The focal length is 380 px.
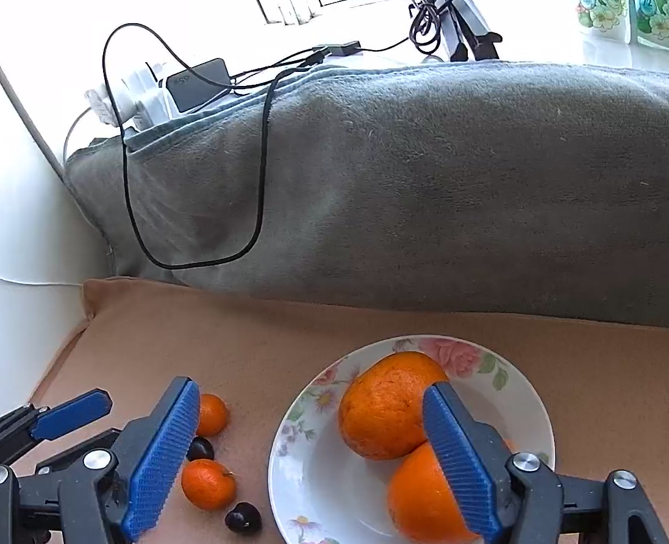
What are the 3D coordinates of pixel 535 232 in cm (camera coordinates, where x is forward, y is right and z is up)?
(19.8, 11.8, 2.4)

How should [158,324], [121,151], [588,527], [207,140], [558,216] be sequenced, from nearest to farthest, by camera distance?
[588,527] < [558,216] < [207,140] < [121,151] < [158,324]

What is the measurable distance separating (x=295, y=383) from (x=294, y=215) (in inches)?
5.35

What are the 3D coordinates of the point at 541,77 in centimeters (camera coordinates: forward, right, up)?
(15.2, 10.7, 10.0)

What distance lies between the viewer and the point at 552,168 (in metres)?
0.169

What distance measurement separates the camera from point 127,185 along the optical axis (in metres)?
0.296

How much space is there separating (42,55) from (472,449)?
1.932ft

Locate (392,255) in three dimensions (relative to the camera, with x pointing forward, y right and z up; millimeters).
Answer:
(243, 38, 11)

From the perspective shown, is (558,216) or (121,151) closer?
(558,216)

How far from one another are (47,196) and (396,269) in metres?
0.452

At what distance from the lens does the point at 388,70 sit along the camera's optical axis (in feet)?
0.651

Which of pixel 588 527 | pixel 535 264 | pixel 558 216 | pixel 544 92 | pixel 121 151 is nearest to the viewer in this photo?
pixel 588 527

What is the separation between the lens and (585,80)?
0.462 feet

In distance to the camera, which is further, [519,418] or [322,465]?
[322,465]

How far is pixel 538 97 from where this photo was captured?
15.2cm

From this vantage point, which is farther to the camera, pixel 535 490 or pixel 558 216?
pixel 558 216

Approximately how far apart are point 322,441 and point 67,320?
1.357 ft

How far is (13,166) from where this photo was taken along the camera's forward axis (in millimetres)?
333

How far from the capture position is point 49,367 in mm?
395

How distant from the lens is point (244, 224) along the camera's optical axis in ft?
0.982

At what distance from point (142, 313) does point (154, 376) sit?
0.369ft

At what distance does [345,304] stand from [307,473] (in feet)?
0.462

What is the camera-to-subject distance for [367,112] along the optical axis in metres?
0.195
